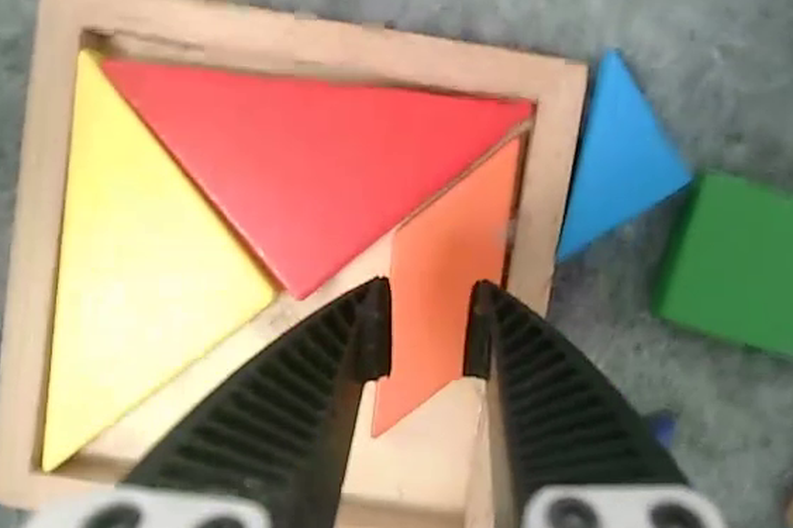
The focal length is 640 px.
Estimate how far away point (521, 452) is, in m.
0.083
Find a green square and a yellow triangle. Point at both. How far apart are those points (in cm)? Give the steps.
Green square: pixel (754, 256), depth: about 14.5 cm
Yellow triangle: pixel (158, 280), depth: about 14.8 cm
Difference in the image plane: about 13.6 cm
Depth difference = 14.8 - 14.5 = 0.3 cm
Total distance = sqrt(difference in the image plane^2 + depth difference^2) = sqrt(13.6^2 + 0.3^2) = 13.6 cm
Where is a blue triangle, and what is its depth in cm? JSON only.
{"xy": [628, 168], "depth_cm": 14.2}
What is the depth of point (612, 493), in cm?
7.3
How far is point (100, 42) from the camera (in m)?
0.148
